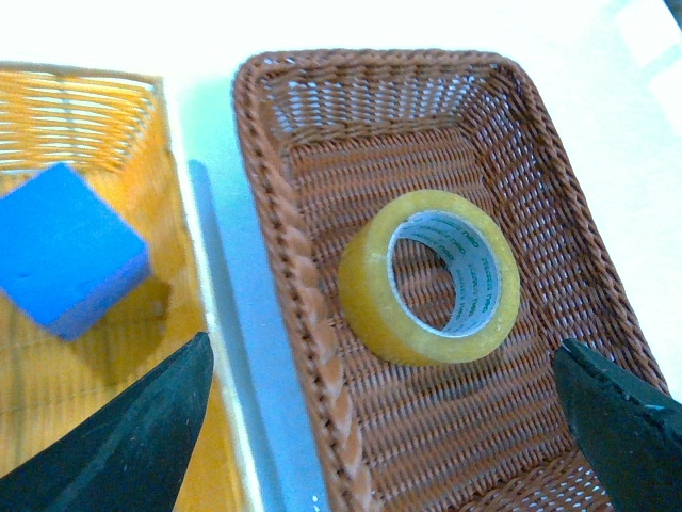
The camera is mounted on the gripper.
The lateral move that lines the hand up with the tape located at (429, 278) is 2.4 inches right.
The brown basket located at (289, 245) lies ahead of the gripper tips, along the gripper axis, by 5.2 inches.
To be in line with the brown basket located at (289, 245), the fingertips should slide 1.4 inches left.
